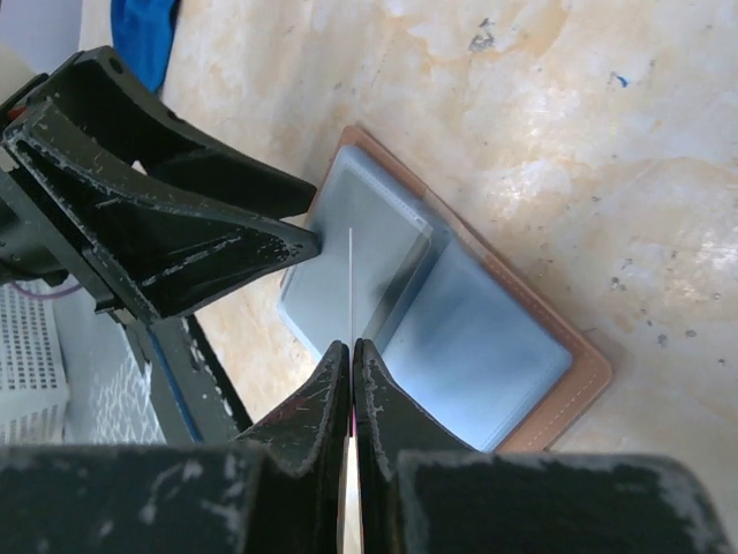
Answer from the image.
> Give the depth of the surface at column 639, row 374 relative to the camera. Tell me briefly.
The depth is 14.9 cm.
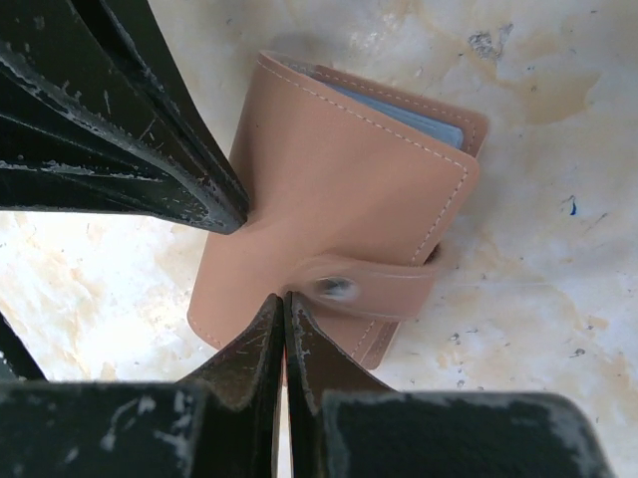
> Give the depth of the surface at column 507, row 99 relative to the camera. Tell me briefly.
The depth is 13.4 cm.
